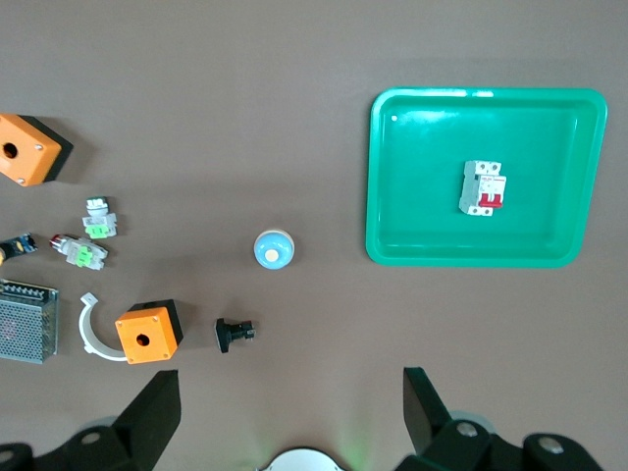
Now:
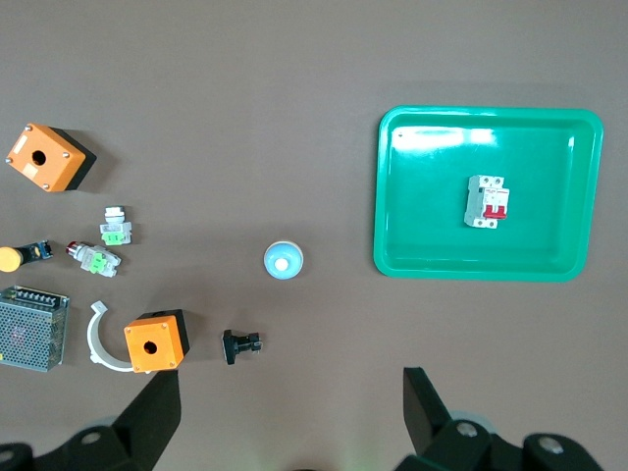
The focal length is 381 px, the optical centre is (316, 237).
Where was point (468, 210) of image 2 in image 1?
[463, 196]
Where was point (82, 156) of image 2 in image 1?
[57, 147]
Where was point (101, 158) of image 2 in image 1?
[78, 147]
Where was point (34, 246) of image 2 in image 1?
[16, 241]
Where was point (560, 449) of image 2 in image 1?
on the gripper
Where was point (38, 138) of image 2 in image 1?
[7, 130]
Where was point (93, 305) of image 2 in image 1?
[83, 298]
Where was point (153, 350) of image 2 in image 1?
[146, 342]
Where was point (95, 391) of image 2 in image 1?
[92, 378]
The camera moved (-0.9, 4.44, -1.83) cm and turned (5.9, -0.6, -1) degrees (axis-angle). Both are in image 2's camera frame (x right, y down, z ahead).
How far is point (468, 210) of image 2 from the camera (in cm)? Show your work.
Same point in image 1: (463, 196)
Lens distortion: small
With the camera's turn undone = (463, 196) rotated by (-5.9, 0.6, 1) degrees = (467, 238)
Disparity in y = 238 − 210 = 28 px
Pixels from centre = 238 − 237 = 1 px
Depth = (focal length × move down − pixels from centre × move ahead) / disparity = (381 × 4.44 − 1 × (-1.83)) / 28 = (1691.64 − (-1.83)) / 28 = 1693.47 / 28 = 60.5 cm
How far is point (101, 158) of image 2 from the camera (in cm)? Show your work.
Same point in image 1: (78, 147)
Lens distortion: small
With the camera's turn undone = (78, 147) rotated by (-5.9, 0.6, 1) degrees = (89, 184)
Disparity in y = 184 − 158 = 26 px
Pixels from centre = 184 − 237 = -53 px
Depth = (focal length × move down − pixels from centre × move ahead) / disparity = (381 × 4.44 − (-53) × (-1.83)) / 26 = (1691.64 − 96.99) / 26 = 1594.65 / 26 = 61.3 cm
